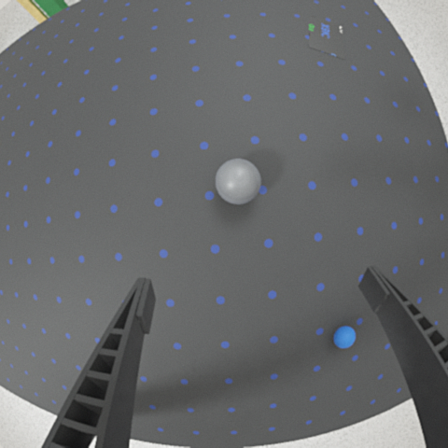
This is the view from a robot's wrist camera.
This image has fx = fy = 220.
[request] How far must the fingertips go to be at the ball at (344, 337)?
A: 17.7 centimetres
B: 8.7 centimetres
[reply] A: 17.7 centimetres
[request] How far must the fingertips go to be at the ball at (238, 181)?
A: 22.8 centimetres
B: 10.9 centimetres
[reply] B: 10.9 centimetres
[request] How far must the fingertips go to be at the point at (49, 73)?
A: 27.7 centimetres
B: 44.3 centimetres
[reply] B: 44.3 centimetres
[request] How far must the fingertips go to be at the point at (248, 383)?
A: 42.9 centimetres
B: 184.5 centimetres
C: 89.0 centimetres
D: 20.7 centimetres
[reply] D: 20.7 centimetres
